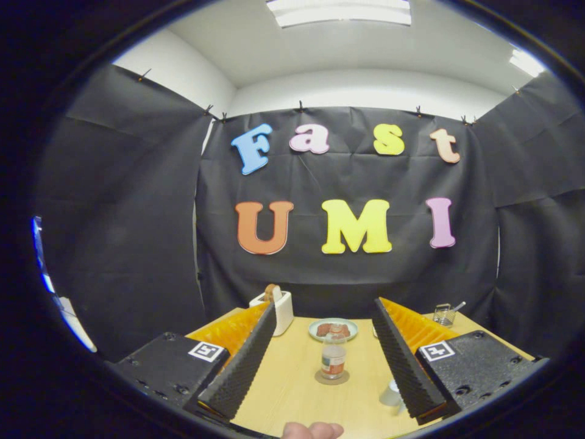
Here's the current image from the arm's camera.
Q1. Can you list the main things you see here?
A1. There are two gripper fingers, a light wooden table with a small jar, a plate of food and a white toaster-like item on it, a fingertip at the bottom, and coloured letters on black fabric.

Q2. How far does the camera sit from the spot at pixel (263, 267)? A rough figure will do. Reply in plain English.
A2. The camera is 96 cm from the spot at pixel (263, 267).

Q3. Can you tell how far the point at (333, 356) is from the camera? A rough figure will do. Reply in plain English.
A3. 35 cm.

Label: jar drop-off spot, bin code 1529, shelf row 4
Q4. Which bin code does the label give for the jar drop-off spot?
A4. The label gives bin code 1529.

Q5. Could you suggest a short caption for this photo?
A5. A two-fingered gripper reaches over a wooden table in front of a black backdrop decorated with colourful letters.

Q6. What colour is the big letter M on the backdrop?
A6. Bright yellow.

